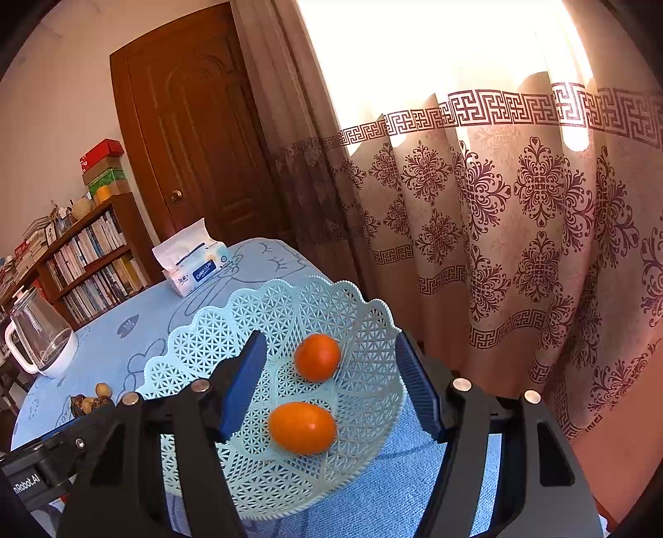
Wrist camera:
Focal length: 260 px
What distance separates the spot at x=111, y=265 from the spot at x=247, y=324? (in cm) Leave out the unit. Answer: 135.7
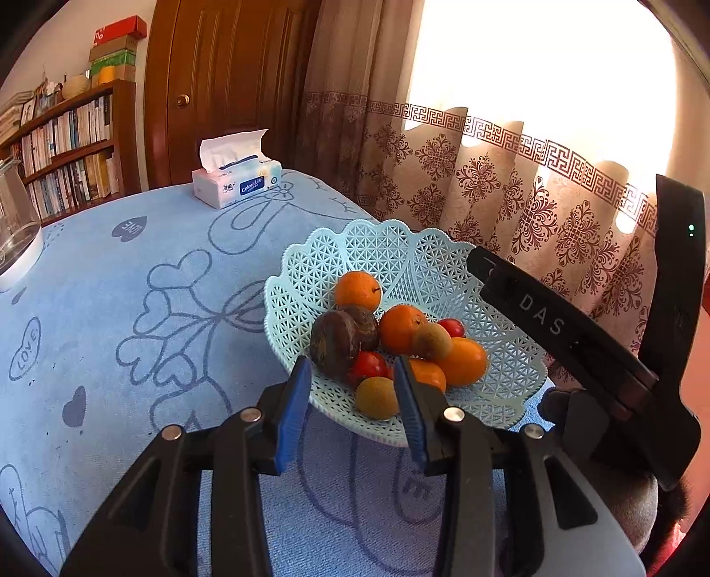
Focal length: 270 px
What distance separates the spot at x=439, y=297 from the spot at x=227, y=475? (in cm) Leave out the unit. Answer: 24.6
